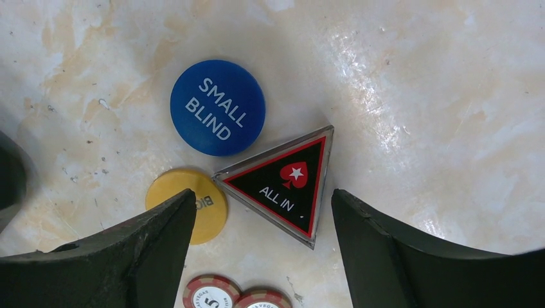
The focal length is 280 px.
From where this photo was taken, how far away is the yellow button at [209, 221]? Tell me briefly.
Looks like 16.1 cm.
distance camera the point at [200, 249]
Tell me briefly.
Its depth is about 17.2 cm.
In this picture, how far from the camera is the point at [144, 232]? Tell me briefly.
The camera is 8.8 cm from the point at [144, 232].
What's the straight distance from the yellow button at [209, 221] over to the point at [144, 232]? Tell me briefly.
Somewhere around 7.5 cm.
